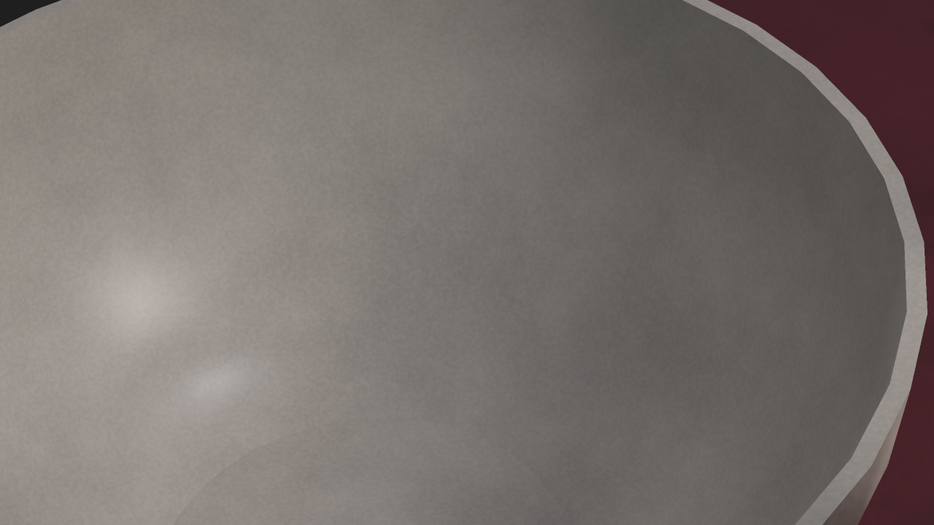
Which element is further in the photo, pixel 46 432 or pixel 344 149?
pixel 344 149

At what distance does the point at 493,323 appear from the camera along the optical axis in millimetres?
401

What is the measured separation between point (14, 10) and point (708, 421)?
608 mm

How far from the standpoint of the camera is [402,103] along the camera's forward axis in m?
0.404

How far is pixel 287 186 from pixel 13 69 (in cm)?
6.1

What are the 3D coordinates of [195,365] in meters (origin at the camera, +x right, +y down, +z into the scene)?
(-0.054, 0.020, 0.400)

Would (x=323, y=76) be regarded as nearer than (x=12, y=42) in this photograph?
No

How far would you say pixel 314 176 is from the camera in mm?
408

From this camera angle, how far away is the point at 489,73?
39.7cm

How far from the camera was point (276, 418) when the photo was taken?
397 mm

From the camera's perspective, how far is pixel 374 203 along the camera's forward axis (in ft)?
1.338

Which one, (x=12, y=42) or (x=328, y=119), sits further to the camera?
(x=328, y=119)

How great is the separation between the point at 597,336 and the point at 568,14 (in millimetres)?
62

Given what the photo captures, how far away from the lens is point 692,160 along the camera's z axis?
378 mm

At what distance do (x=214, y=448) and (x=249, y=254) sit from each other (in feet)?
0.134

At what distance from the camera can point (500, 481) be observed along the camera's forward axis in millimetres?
382

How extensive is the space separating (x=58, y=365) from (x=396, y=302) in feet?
0.224

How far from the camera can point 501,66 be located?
0.396 meters

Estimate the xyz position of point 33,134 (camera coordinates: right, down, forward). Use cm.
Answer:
(-8.3, -2.4, 38.5)

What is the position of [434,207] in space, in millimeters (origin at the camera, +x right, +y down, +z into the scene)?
(-7, -11, 406)

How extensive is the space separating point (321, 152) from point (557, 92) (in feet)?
0.164
